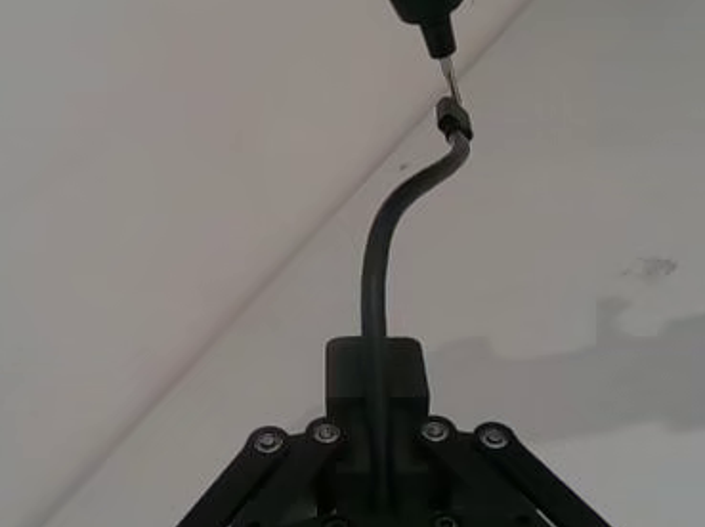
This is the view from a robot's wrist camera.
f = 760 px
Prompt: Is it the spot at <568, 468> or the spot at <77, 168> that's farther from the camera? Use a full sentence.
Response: In this photo, of the spot at <568, 468> and the spot at <77, 168>, the more distant one is the spot at <77, 168>.

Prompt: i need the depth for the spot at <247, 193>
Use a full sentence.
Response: The camera's distance to the spot at <247, 193> comes out to 60.7 cm.

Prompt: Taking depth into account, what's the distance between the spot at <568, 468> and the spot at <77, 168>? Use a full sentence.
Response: The straight-line distance between the spot at <568, 468> and the spot at <77, 168> is 37.1 cm.

